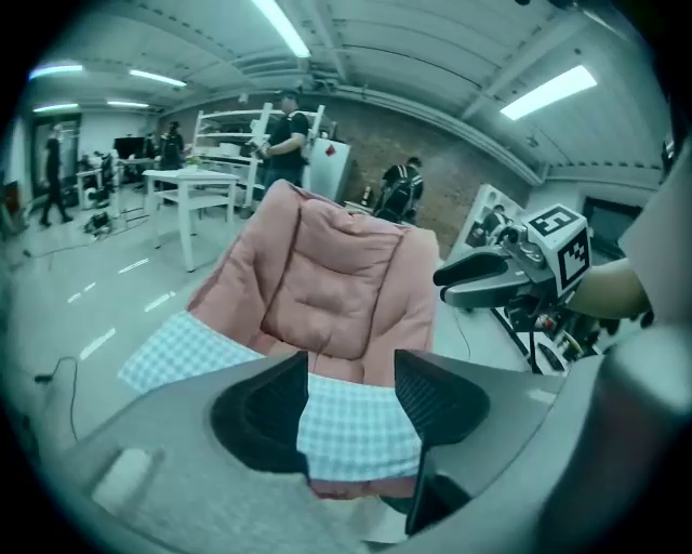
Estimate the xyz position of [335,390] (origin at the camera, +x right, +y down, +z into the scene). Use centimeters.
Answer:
(-3.0, 22.9, 27.4)

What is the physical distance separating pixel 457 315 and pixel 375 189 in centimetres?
245.3

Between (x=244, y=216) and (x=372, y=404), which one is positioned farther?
(x=244, y=216)

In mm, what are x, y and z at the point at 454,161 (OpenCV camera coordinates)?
(1842, -1960, 2295)

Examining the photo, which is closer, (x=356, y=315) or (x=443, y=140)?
(x=356, y=315)

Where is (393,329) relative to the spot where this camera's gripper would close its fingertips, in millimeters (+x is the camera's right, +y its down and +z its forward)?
(108, 107, 320)

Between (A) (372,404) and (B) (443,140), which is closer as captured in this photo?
(A) (372,404)

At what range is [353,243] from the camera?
0.538 meters

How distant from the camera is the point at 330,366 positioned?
482 mm

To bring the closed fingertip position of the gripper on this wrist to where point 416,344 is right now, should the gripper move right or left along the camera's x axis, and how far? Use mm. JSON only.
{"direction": "right", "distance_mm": 158}

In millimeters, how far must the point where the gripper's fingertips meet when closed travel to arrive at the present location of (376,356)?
354

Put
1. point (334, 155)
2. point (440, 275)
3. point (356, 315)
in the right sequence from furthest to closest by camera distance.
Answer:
1. point (334, 155)
2. point (356, 315)
3. point (440, 275)

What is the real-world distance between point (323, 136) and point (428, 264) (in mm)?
2695

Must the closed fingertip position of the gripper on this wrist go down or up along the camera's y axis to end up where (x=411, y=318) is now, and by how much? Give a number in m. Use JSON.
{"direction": "down", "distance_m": 0.075}

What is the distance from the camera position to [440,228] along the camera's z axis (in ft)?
9.224

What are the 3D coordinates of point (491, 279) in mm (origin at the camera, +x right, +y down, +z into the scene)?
(167, 10, 159)

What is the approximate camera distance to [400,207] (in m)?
1.842

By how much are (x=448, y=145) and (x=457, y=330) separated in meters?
3.013

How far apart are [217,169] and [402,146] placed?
347.4cm

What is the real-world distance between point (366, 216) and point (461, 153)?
10.409 feet

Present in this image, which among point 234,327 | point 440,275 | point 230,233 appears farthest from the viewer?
point 230,233

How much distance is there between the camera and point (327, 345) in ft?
1.667

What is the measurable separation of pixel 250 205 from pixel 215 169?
1.153 meters

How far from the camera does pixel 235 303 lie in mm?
378

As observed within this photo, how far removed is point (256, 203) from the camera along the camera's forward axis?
2580mm

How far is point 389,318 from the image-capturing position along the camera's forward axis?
0.462 metres

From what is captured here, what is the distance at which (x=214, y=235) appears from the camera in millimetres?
1702
